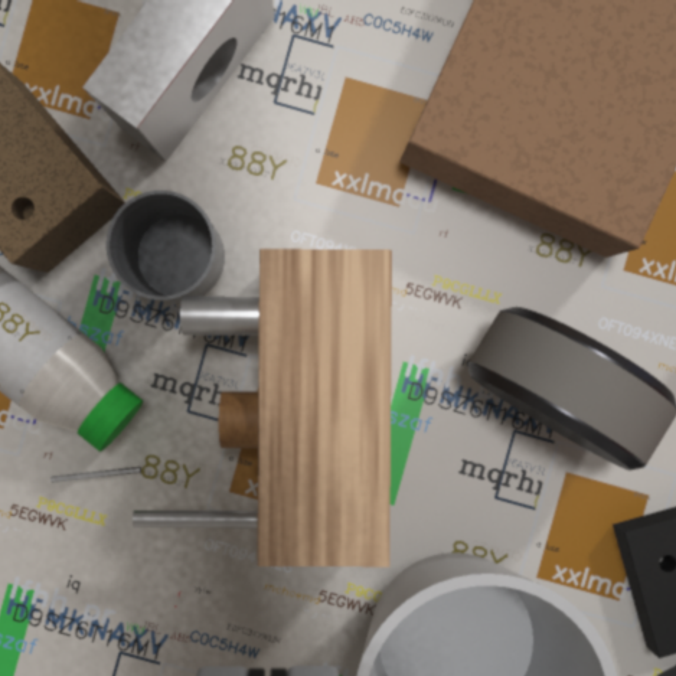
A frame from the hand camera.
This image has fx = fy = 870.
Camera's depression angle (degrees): 89
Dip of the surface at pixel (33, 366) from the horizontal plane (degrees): 2
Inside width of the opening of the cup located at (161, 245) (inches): 1.7
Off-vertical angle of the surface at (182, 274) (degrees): 90
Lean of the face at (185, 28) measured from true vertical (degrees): 90
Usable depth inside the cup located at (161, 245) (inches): 2.0
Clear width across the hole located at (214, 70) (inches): 1.3
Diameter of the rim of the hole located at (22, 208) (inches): 0.4
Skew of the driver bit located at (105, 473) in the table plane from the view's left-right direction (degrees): 6
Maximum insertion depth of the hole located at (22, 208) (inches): 0.6
